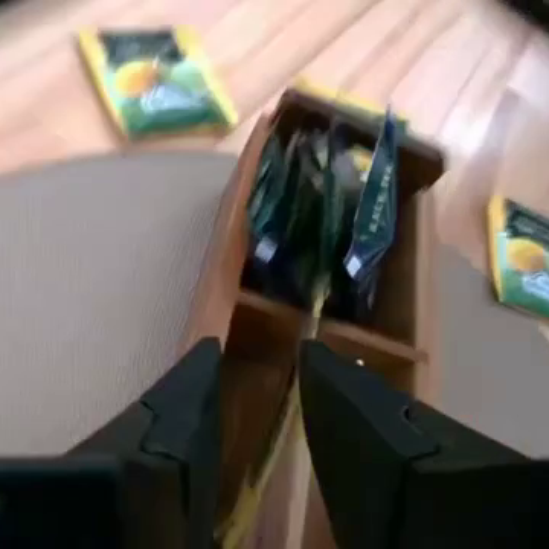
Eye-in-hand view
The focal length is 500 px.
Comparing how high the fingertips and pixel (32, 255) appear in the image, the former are lower.
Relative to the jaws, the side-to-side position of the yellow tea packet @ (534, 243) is 6.7 inches to the right.
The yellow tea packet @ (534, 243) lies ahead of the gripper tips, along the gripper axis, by 6.8 inches.
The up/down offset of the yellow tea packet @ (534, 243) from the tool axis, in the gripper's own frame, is 0.8 inches down.
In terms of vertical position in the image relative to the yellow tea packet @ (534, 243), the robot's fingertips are further down.
